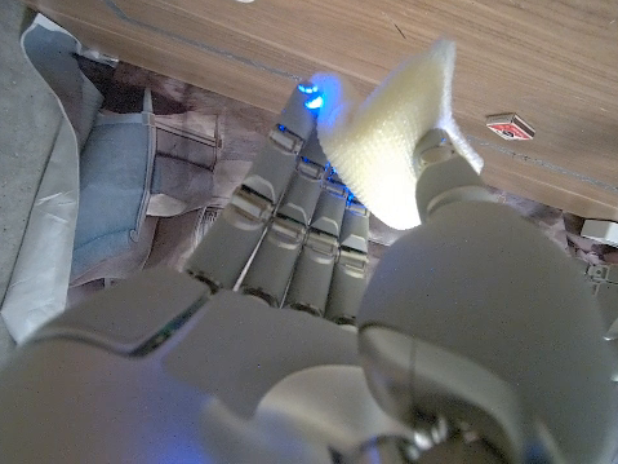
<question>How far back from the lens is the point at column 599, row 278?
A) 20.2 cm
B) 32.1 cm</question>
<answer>B) 32.1 cm</answer>
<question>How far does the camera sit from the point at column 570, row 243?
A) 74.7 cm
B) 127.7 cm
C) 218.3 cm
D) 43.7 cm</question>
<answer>A) 74.7 cm</answer>
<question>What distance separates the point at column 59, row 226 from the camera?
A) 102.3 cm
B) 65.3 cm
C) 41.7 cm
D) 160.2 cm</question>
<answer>B) 65.3 cm</answer>
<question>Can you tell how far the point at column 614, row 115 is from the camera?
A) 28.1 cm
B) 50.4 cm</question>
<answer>A) 28.1 cm</answer>
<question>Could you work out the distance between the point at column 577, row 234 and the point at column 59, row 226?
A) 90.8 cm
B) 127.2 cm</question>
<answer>B) 127.2 cm</answer>
